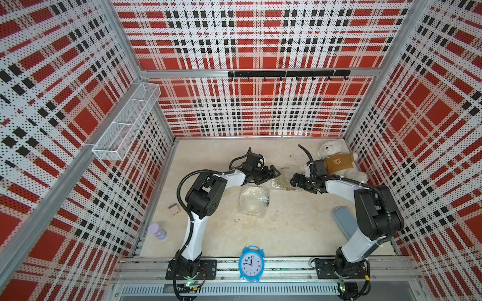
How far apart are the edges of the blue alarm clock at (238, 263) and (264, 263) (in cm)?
10.3
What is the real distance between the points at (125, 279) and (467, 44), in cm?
145.3
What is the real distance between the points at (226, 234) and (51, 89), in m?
0.781
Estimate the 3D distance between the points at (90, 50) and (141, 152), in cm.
46.0
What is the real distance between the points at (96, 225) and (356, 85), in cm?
133.1
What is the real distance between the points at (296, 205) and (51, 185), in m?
0.910
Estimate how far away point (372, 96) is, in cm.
99.3
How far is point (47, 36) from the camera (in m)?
0.515
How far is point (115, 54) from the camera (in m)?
0.774
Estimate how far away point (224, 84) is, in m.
0.985
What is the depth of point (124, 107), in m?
0.761
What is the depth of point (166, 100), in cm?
105.3
